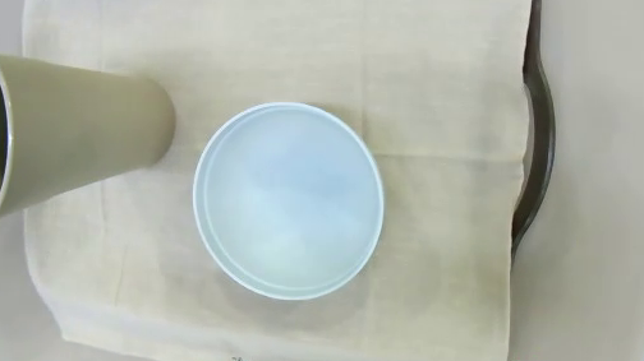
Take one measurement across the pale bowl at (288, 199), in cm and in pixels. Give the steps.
Real size ≈ 11.4 cm
Edge pixels: (288, 103), (288, 300)
Apparent size = 300 - 103 = 197 px
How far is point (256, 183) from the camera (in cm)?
29.1
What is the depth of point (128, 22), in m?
0.289
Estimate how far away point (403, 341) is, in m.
0.305
